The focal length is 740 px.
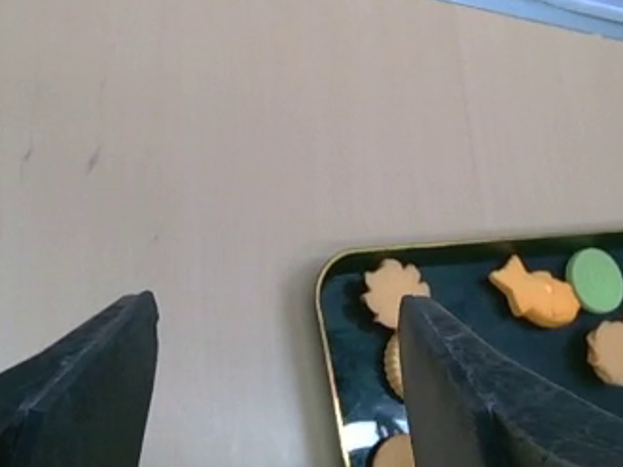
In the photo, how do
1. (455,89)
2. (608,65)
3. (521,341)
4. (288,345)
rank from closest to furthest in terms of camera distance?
(288,345) → (521,341) → (455,89) → (608,65)

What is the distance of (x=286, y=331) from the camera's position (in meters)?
0.411

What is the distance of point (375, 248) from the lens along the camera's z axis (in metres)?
0.420

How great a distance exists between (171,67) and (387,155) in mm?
145

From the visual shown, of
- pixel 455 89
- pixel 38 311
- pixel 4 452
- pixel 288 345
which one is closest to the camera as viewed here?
pixel 4 452

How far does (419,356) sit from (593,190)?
1.554ft

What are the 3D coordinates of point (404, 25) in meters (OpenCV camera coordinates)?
(0.065, -0.146, 0.519)

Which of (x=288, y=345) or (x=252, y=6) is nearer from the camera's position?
(x=288, y=345)

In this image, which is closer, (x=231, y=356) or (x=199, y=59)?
(x=231, y=356)

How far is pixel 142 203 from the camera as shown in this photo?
403 mm

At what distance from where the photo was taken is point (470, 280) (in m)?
0.468

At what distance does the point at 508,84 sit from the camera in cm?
53.9

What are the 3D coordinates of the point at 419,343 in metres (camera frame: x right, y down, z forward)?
(0.017, 0.017, 0.115)

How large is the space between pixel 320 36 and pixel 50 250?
0.225m

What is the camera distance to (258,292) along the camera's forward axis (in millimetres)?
412

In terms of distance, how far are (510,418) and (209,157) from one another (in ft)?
1.180

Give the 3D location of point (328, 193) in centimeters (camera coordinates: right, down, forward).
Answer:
(1.0, -2.4, 45.0)

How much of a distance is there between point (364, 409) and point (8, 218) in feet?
0.702

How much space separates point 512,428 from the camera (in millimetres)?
78

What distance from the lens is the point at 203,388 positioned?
384mm

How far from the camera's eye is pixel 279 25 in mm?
477

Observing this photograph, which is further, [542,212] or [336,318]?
[542,212]

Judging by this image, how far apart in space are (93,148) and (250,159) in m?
0.090
